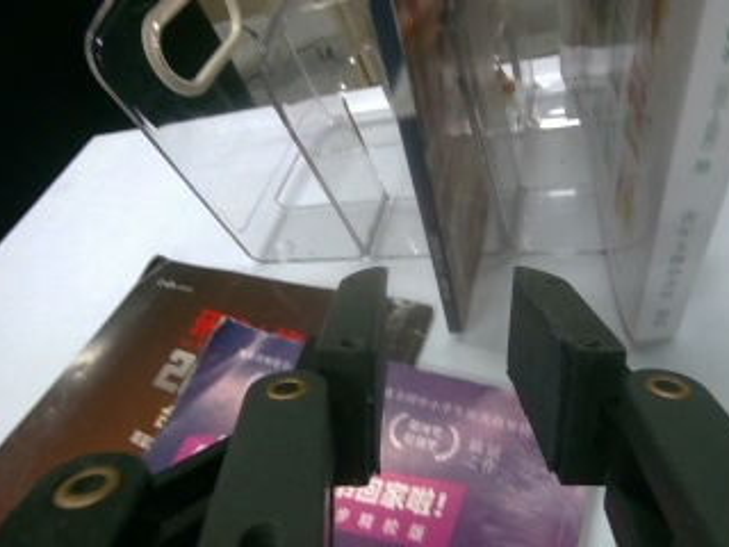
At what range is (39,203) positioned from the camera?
496mm

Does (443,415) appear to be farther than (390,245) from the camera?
No

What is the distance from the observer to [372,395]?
0.244 ft

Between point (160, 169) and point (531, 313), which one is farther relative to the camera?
point (160, 169)

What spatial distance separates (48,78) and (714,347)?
154.4 cm

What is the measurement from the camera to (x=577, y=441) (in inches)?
2.85

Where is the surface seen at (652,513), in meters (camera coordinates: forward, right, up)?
(0.062, 0.038, -0.032)

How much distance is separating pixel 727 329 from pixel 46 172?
1498 millimetres

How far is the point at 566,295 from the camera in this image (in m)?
0.086

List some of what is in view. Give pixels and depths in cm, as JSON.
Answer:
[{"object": "thick white book", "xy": [698, 147], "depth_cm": 11.7}, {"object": "thin dark book", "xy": [436, 160], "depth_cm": 15.5}]

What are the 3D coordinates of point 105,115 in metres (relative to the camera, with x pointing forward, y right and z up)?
(1.450, -0.722, 0.445)

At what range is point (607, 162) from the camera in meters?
0.207

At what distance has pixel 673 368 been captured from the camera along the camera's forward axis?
179mm

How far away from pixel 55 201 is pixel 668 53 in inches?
20.38

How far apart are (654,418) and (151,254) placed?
1.186 feet

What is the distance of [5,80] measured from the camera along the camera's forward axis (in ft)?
4.008

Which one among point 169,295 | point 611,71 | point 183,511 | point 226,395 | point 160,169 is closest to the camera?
point 183,511

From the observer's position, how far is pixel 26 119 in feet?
4.151
